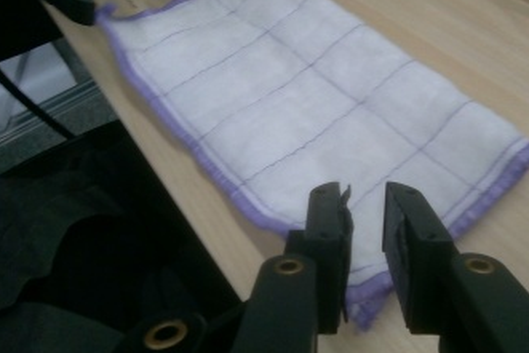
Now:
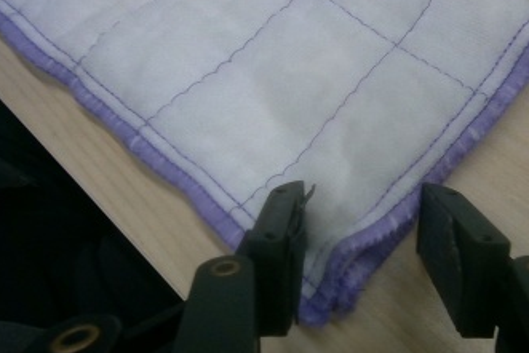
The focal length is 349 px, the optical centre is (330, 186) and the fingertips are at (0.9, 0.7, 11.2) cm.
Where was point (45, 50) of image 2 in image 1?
[181, 125]
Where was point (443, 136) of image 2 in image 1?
[449, 215]
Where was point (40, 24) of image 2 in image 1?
[181, 108]
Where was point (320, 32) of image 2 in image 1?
[367, 135]
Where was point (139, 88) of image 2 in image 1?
[242, 159]
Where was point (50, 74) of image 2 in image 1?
[181, 142]
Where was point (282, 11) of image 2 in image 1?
[342, 118]
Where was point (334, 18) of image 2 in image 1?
[378, 126]
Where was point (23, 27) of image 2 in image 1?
[170, 110]
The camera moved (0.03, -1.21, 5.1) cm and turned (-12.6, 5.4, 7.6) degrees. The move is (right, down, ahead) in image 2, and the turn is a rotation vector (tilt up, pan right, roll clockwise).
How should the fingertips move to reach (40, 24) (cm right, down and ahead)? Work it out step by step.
In image 1: (181, 108)
Lens distortion: small
With the camera's turn undone = (181, 108) rotated by (12.6, -5.4, -7.6) degrees = (112, 42)
Shift in x = 112 − 40 = 72 px
Pixels from centre = 112 − 330 = -218 px
Depth = (focal length × move right − pixels from centre × move ahead) / shift = (349 × 0.03 − (-218) × 5.1) / 72 = (10.47 − (-1111.8)) / 72 = 1122.27 / 72 = 15.6 cm
Right of the camera = (x − centre x) × depth / focal length = (40 − 330) × 15.6 / 349 = -13.0 cm
Down from the camera = (y − centre y) × depth / focal length = (24 − 186) × 15.6 / 349 = -7.2 cm
Offset = (right, down, depth) − fingertips = (-13.0, -7.2, 15.6) − (0.9, 0.7, 11.2) = (-13.9, -7.9, 4.4) cm
Between the fingers? no
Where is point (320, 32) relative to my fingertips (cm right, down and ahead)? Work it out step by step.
In image 1: (367, 135)
Lens distortion: small
With the camera's turn undone = (367, 135) rotated by (12.6, -5.4, -7.6) degrees = (322, 51)
Shift in y = 51 − 32 = 19 px
Pixels from centre = 51 − 186 = -135 px
Depth = (focal length × move down − pixels from centre × move ahead) / shift = (349 × (-1.21) − (-135) × 5.1) / 19 = (-422.29 − (-688.5)) / 19 = 266.21 / 19 = 14.0 cm
Right of the camera = (x − centre x) × depth / focal length = (320 − 330) × 14.0 / 349 = -0.4 cm
Down from the camera = (y − centre y) × depth / focal length = (32 − 186) × 14.0 / 349 = -6.2 cm
Offset = (right, down, depth) − fingertips = (-0.4, -6.2, 14.0) − (0.9, 0.7, 11.2) = (-1.3, -6.9, 2.8) cm
Between the fingers? no
